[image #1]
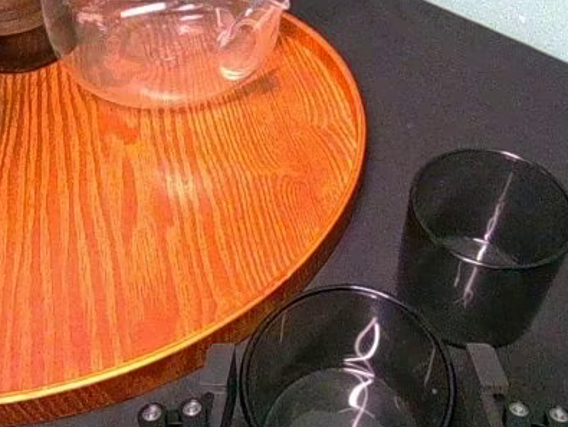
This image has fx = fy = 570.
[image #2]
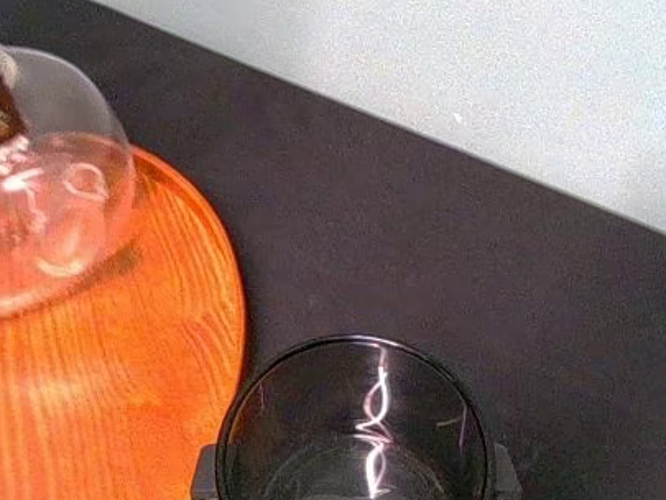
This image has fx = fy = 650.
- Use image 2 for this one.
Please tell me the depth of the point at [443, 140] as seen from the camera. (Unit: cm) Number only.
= 39.3
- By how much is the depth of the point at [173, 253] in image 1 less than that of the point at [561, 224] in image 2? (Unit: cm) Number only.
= 5.7
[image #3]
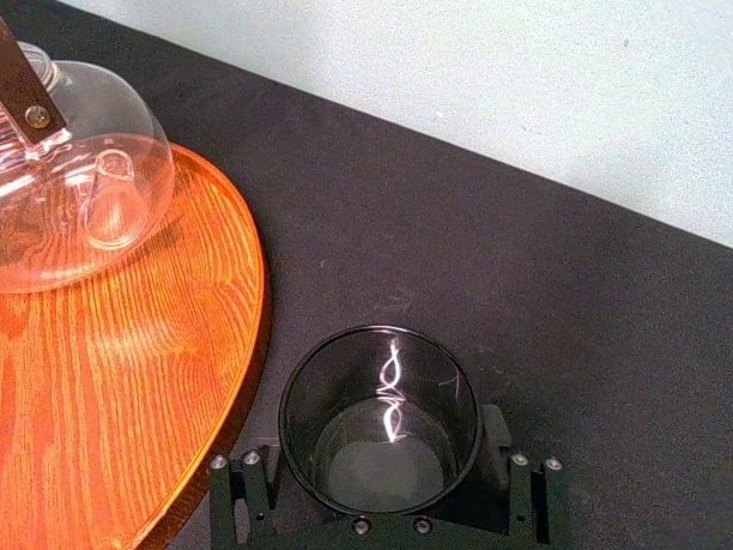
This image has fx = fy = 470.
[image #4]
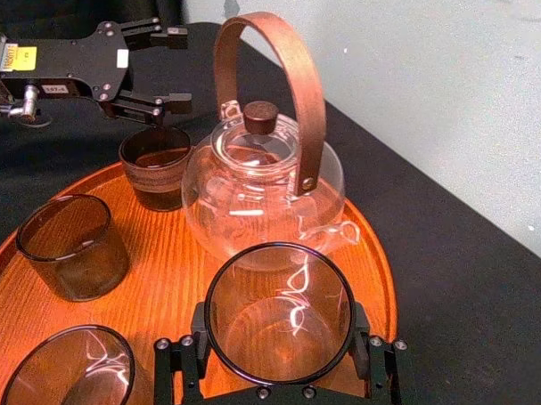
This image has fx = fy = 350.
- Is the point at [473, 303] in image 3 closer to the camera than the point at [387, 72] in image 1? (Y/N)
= Y
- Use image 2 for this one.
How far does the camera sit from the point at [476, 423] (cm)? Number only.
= 16.9
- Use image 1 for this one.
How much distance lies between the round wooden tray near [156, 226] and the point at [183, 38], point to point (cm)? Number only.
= 10.4
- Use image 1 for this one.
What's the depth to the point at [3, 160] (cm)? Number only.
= 33.1
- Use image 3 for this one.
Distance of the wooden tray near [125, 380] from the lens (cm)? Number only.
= 23.1
